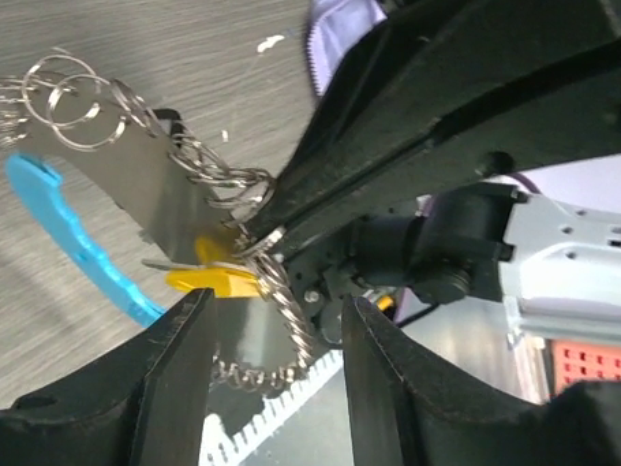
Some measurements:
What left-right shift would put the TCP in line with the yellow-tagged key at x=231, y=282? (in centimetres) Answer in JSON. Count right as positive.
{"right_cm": -1.6}
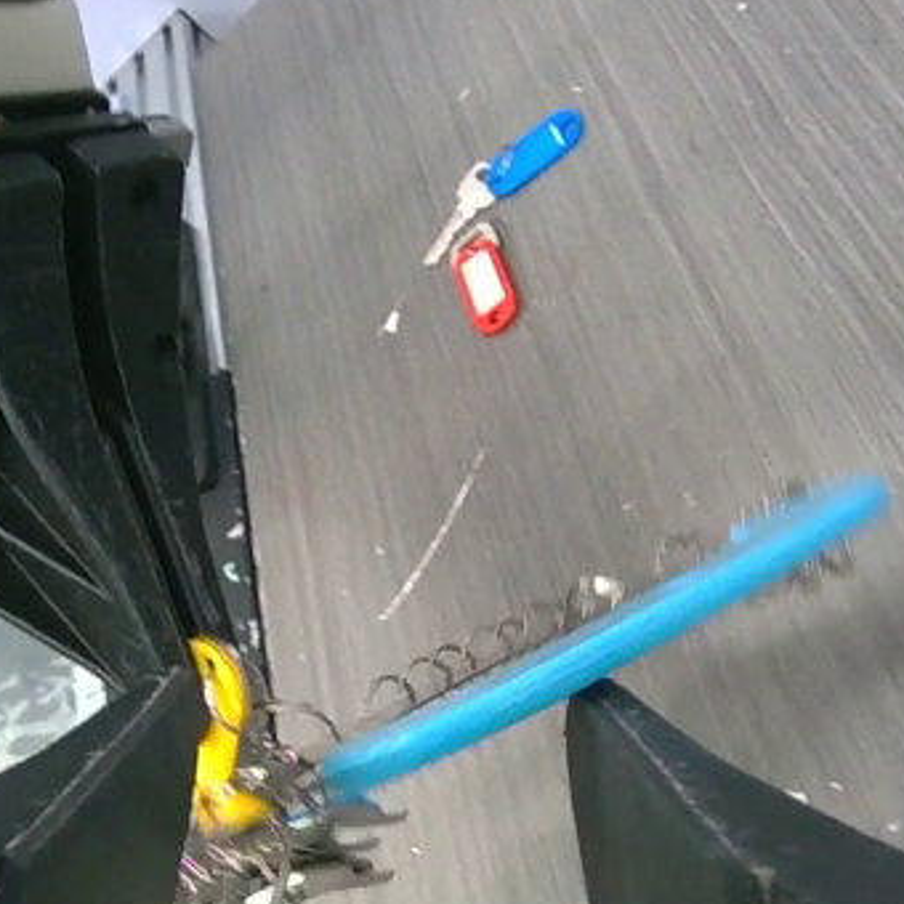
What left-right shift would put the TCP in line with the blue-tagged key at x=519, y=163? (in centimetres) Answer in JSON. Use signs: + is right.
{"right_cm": 5.6}
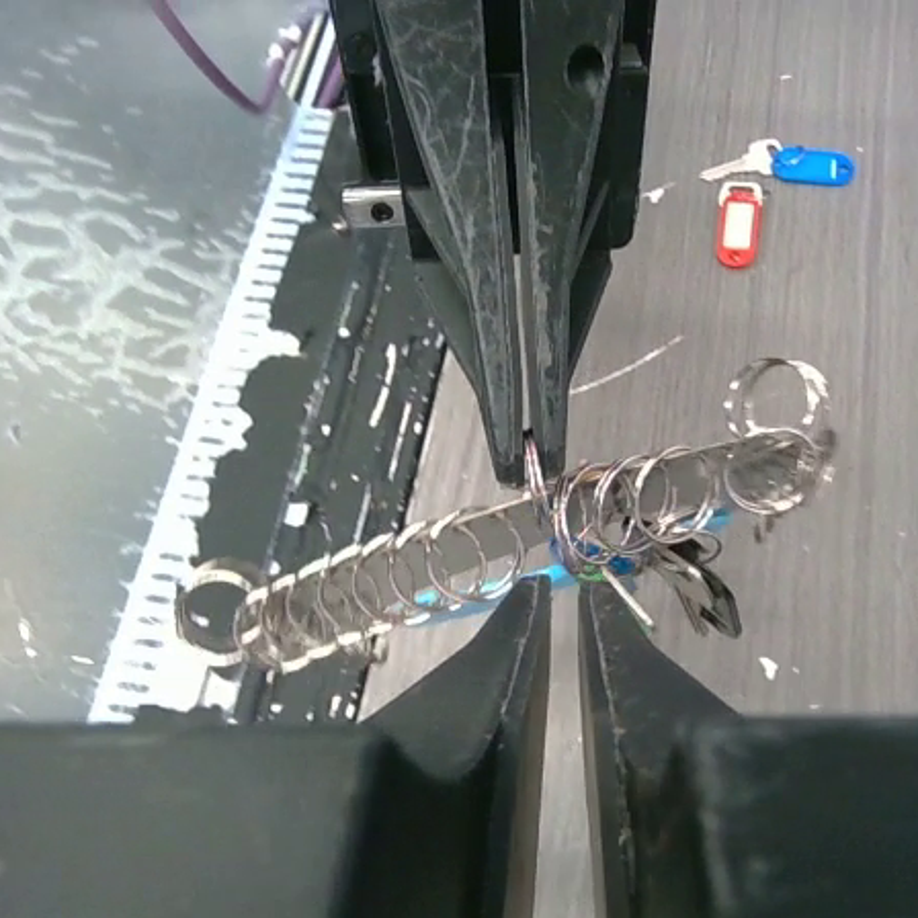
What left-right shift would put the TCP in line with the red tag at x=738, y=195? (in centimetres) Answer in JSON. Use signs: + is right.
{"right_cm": 9.7}
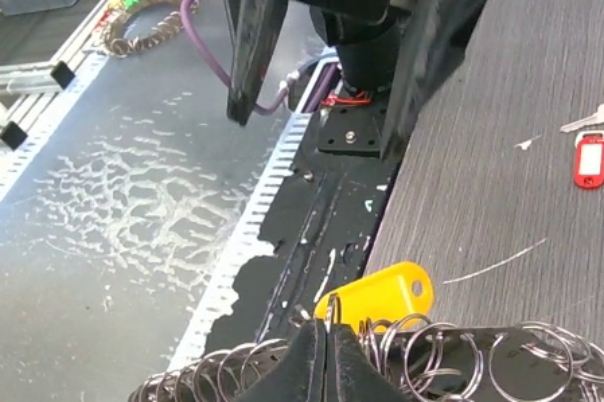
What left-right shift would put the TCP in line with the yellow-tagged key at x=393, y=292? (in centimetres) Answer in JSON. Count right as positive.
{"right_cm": 2.0}
